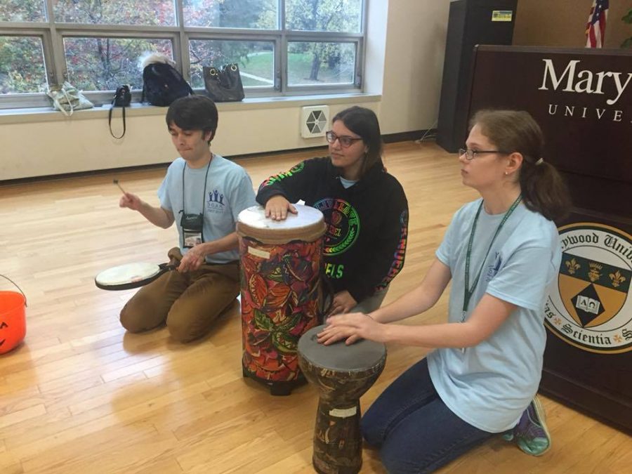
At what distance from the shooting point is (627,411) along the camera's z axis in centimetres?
160

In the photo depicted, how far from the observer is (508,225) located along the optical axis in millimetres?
1354

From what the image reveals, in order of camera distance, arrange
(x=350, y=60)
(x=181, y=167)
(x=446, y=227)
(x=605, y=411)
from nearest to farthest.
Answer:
(x=605, y=411) → (x=181, y=167) → (x=446, y=227) → (x=350, y=60)

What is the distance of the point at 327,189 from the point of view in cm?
192

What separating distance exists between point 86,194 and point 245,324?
2.72m

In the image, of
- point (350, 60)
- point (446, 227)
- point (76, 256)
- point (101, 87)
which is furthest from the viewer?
point (350, 60)

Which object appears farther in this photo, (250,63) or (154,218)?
(250,63)

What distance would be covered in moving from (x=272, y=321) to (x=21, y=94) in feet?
12.0

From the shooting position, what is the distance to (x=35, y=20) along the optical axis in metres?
4.21

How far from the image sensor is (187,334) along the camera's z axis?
207cm

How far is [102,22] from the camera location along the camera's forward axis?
4465 millimetres

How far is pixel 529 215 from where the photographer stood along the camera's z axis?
132 centimetres

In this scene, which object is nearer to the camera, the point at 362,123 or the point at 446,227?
the point at 362,123

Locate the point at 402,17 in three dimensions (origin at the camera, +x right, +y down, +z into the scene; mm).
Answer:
(907, -2292, 5684)

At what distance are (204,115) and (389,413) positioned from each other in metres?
1.22

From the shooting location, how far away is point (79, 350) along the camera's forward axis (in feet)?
6.64

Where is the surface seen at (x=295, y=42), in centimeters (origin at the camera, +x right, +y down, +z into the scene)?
(-21, -198, 554)

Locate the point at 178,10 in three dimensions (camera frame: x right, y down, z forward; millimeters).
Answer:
(-1199, -1980, 4742)

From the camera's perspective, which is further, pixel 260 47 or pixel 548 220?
pixel 260 47

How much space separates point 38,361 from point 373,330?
1307 millimetres

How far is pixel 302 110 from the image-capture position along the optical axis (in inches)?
211

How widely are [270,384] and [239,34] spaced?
164 inches

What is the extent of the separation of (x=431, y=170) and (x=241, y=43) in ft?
7.18
